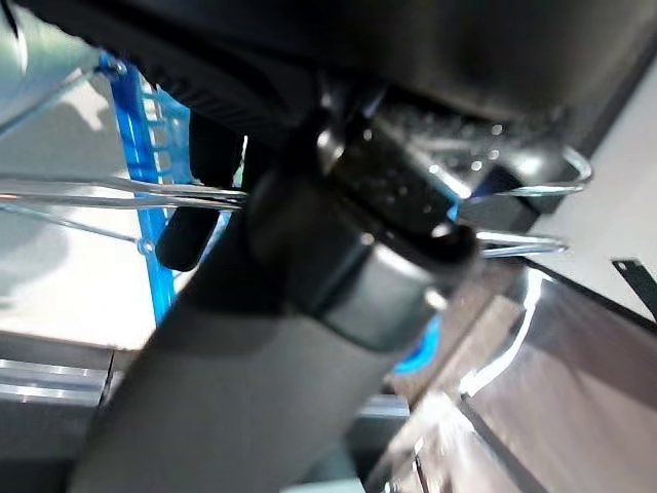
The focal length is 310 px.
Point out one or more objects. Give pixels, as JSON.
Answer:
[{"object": "wire handles", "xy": [62, 191]}]

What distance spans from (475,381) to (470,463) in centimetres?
24.5

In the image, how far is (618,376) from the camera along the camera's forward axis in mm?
785

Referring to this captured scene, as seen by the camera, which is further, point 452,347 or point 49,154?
point 452,347

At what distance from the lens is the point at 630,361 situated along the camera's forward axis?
774 mm

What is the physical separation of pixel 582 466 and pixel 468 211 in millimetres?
732

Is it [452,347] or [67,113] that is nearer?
[67,113]

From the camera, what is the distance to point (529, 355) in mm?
953

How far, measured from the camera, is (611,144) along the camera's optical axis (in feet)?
2.33

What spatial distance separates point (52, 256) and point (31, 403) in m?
0.23

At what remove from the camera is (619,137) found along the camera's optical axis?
70.1 cm

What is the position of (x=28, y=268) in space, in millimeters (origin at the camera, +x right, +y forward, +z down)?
(-512, 502, 11)

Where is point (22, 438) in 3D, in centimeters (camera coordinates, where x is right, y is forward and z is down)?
(-50.9, 47.9, 28.7)

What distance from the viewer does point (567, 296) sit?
0.92 m

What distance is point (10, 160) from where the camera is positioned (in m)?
0.43

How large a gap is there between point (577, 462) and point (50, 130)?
1.31 metres

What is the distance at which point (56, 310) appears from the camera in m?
0.55
